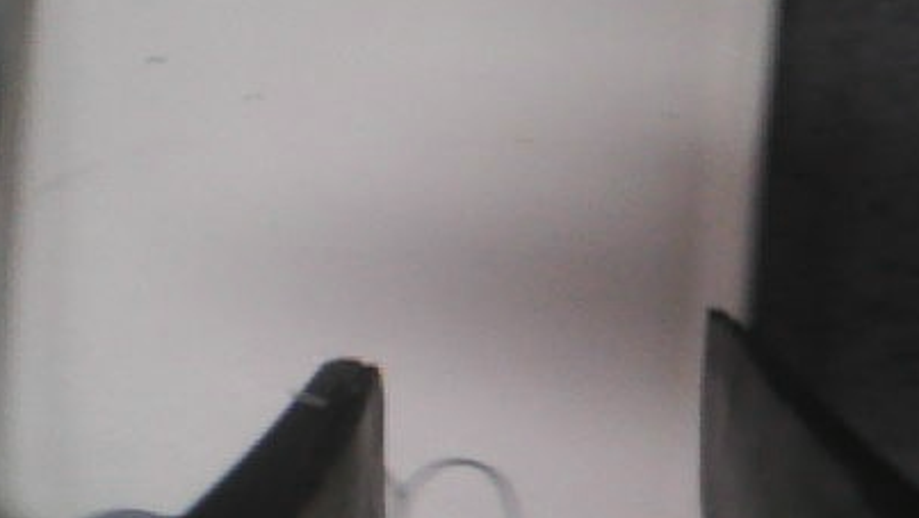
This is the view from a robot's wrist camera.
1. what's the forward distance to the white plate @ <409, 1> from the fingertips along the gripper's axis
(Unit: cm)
12.1 cm
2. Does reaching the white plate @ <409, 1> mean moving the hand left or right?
Left
